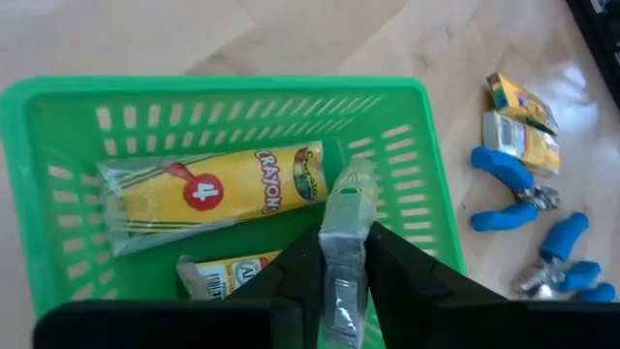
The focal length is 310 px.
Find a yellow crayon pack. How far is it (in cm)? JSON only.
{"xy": [346, 208], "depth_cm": 9.3}
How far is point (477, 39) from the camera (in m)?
0.29
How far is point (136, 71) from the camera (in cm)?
14.3
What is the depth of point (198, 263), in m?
0.13
